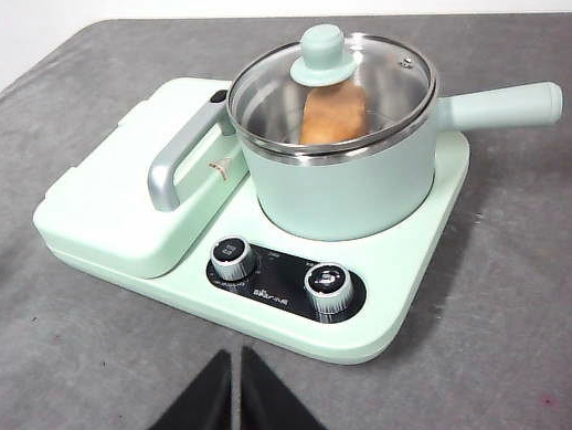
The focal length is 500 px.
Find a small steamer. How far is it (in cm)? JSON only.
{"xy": [347, 169], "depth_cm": 34.8}
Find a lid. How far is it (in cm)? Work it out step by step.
Pixel: (335, 87)
Opposite edges: (303, 37), (359, 147)
Apparent span = √((359 - 303)² + (147 - 37)²) = 123 px
Real span ≈ 8.9 cm
Distance = focal length · real span / apparent span = 500 · 8.9 / 123 = 36.2 cm
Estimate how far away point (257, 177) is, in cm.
40.3
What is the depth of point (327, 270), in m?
0.364
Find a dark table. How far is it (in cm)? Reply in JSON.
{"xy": [3, 358], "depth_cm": 48.7}
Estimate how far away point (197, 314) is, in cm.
42.4
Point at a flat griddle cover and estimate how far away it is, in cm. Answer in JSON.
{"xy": [119, 192], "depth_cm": 47.0}
